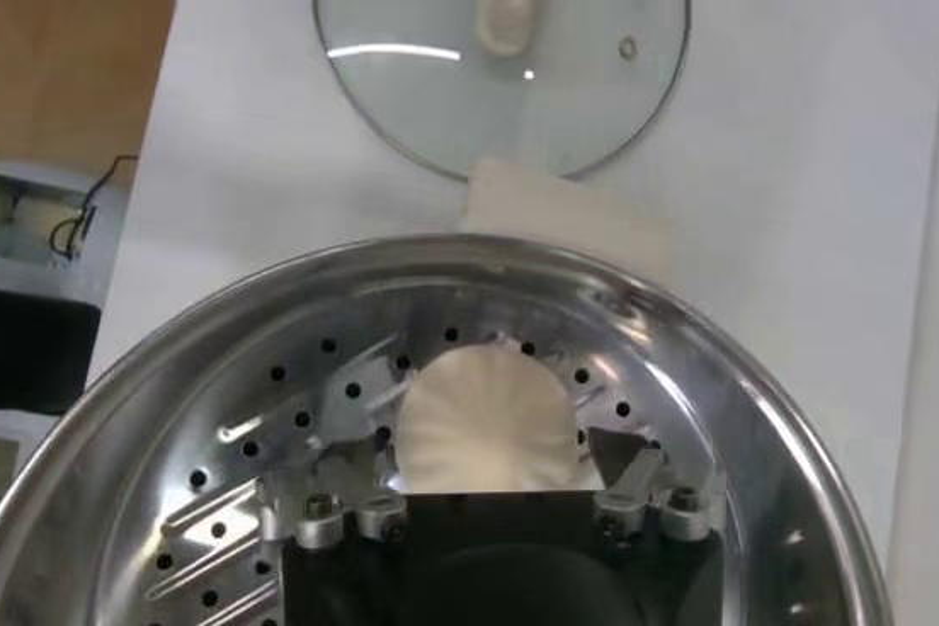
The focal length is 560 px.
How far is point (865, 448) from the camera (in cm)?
42.7
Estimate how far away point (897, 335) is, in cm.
43.7
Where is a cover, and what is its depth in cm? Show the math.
Location: (436, 70)
Opposite edges: (342, 90), (671, 90)
Size in the image = 671 − 342 = 329 px
Real size ≈ 24.7 cm
Depth = focal length × real size ÷ size in the image = 560 × 24.7 ÷ 329 = 42.0 cm
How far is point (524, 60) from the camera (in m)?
0.42
